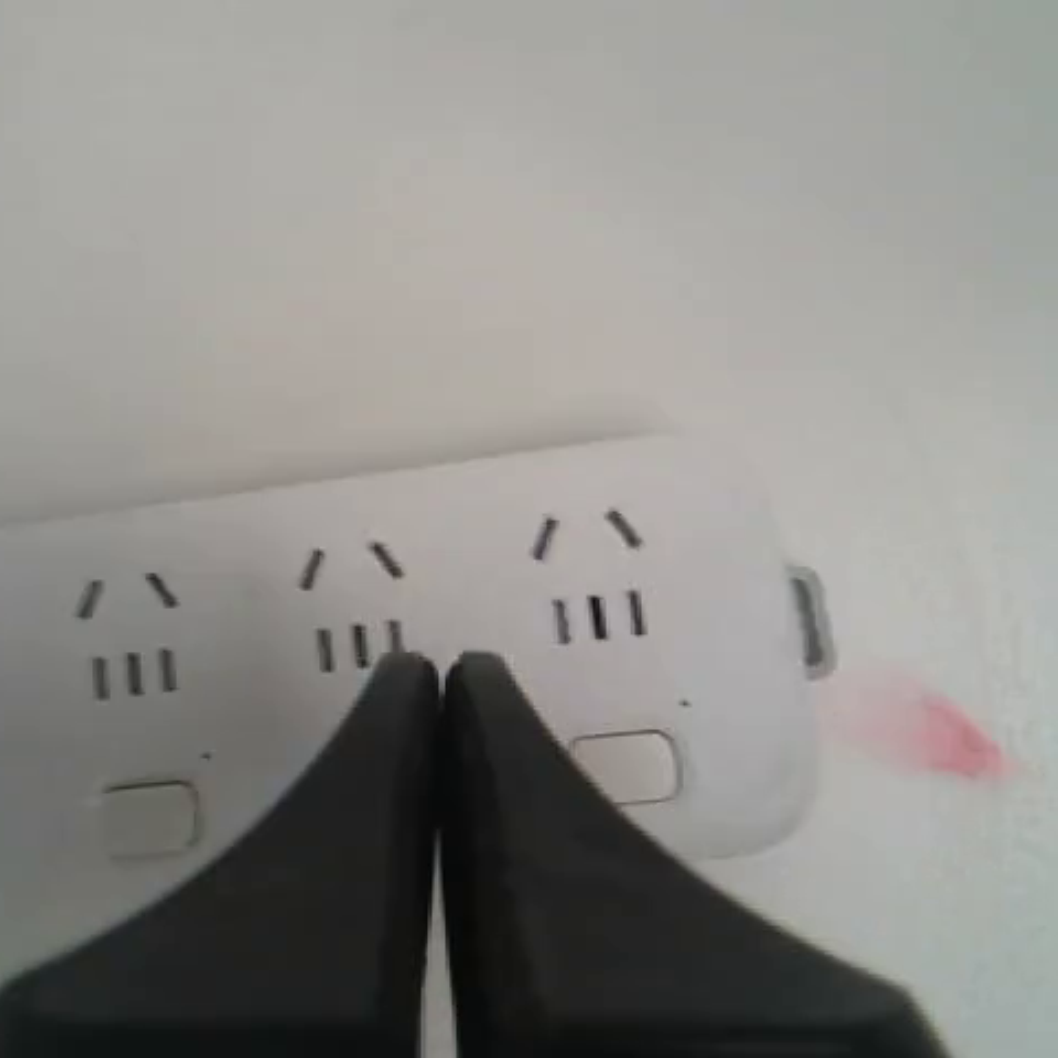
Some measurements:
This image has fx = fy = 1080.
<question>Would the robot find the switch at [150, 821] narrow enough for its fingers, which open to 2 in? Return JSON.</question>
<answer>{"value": true}</answer>
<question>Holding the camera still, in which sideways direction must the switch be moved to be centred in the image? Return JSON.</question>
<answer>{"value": "right"}</answer>
